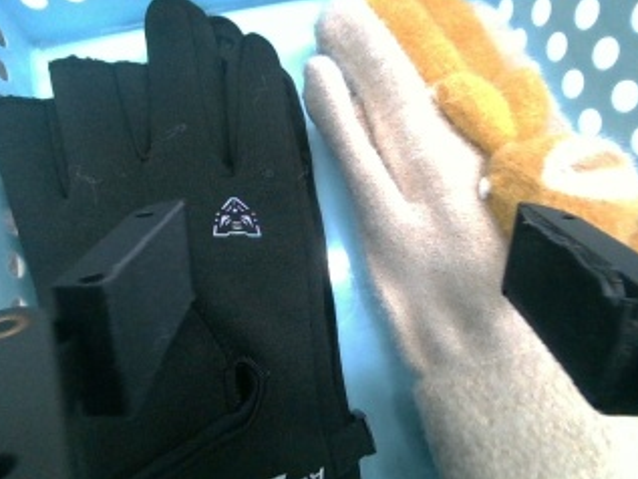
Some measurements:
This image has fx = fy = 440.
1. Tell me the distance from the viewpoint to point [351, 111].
Estimated at 14.9 cm.
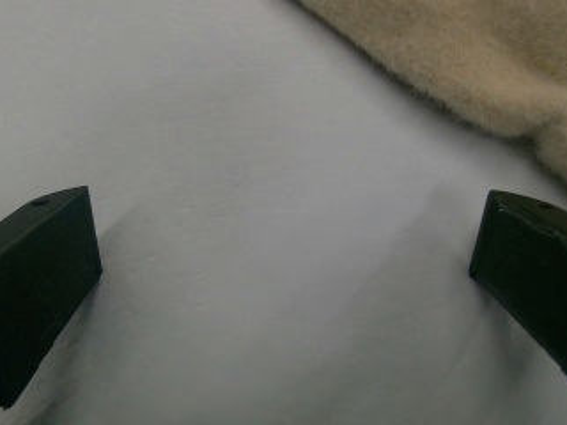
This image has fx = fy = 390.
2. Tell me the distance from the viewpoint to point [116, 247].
Estimated at 9.7 cm.
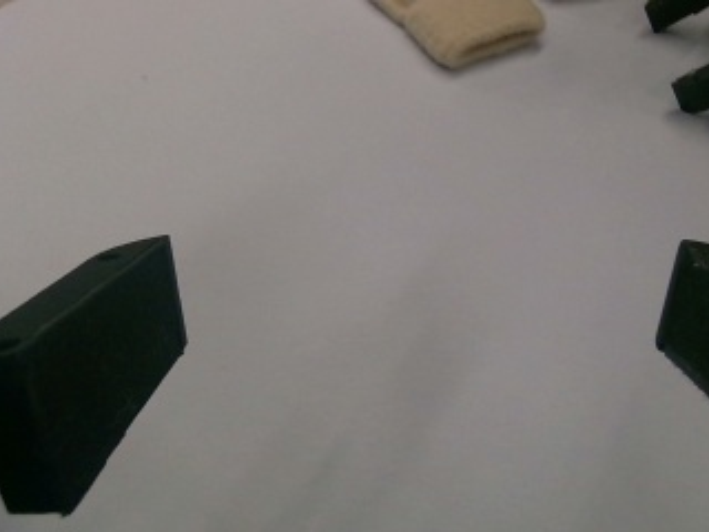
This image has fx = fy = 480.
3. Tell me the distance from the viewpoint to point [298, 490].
Estimated at 16.7 cm.
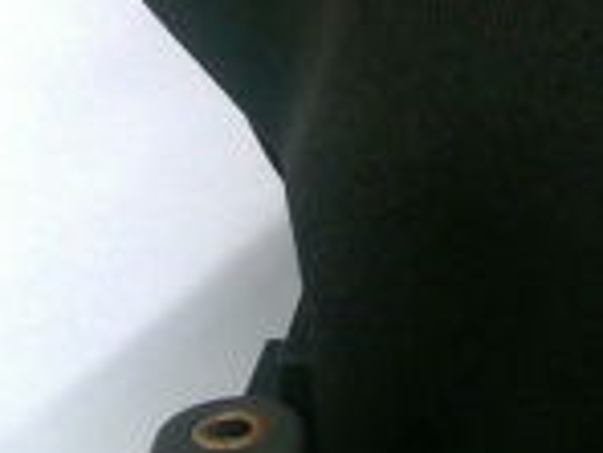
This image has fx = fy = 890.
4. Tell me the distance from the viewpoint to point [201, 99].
Estimated at 22.8 cm.
